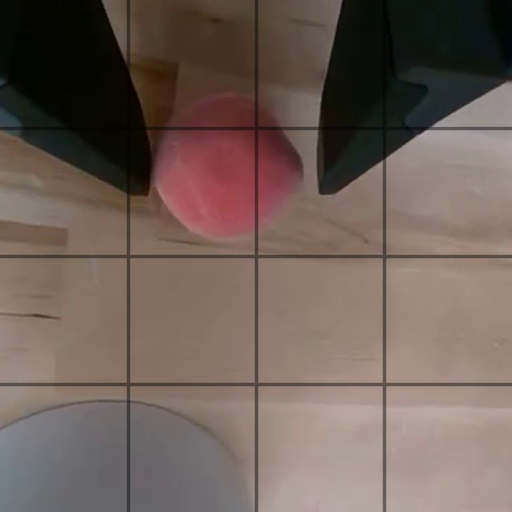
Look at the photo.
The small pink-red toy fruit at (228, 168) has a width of 3 cm.
